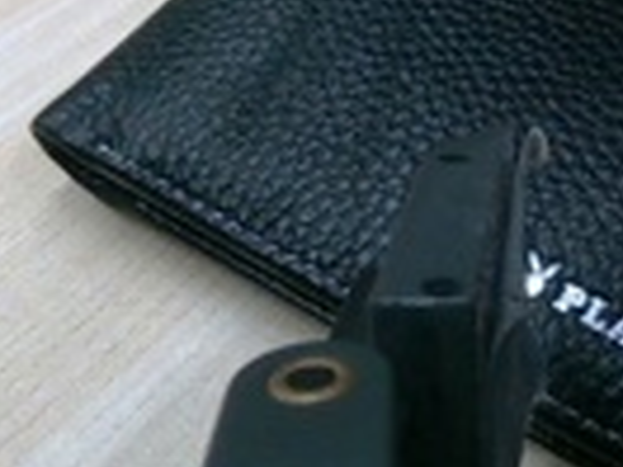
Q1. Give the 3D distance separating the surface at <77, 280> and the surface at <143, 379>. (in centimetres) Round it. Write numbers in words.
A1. Two centimetres.

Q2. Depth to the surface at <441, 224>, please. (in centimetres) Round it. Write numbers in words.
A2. Eight centimetres.

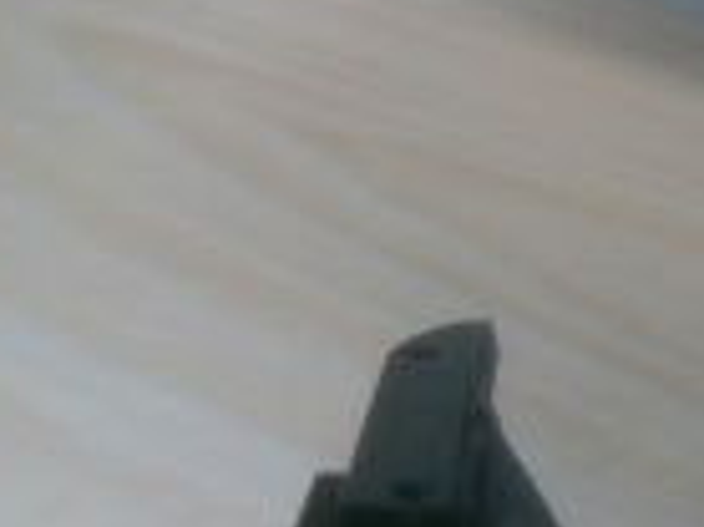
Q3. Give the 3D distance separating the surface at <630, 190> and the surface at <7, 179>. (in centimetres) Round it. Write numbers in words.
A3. Ten centimetres.

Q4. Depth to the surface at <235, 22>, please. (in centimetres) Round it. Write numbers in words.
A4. Twenty centimetres.

